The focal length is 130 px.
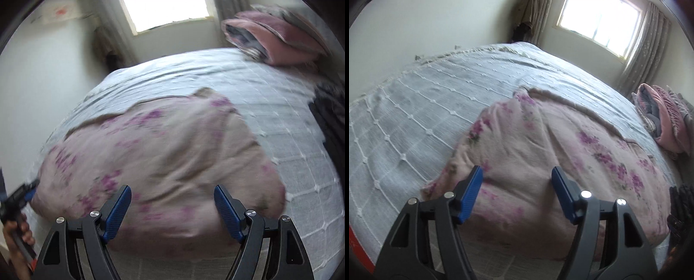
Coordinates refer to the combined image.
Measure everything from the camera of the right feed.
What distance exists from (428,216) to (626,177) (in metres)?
0.24

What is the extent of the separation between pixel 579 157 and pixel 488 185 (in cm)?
11.1

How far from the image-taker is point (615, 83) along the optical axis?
5.870ft

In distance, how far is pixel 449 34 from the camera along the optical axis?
92.8cm

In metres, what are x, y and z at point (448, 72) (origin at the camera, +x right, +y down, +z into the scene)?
(-0.233, -0.217, 0.369)

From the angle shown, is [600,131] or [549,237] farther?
[600,131]

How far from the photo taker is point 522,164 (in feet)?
0.41

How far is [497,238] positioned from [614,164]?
0.18 meters

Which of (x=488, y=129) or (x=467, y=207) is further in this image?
(x=488, y=129)

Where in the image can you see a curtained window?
(601, 23)

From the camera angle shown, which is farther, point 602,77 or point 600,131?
point 602,77

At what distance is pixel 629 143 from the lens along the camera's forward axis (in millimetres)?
268

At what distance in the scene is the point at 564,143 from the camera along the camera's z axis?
16.3 centimetres

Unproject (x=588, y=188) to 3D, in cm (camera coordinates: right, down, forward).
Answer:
(7.8, 5.6, 12.0)

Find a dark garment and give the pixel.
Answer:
(681, 204)

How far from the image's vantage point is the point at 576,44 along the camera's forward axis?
5.775 ft

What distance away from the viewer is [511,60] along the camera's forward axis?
2.010ft

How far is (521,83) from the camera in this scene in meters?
0.43

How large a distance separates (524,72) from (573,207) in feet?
1.85

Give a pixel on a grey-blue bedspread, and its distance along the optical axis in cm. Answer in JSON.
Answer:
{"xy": [413, 120], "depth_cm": 20.6}
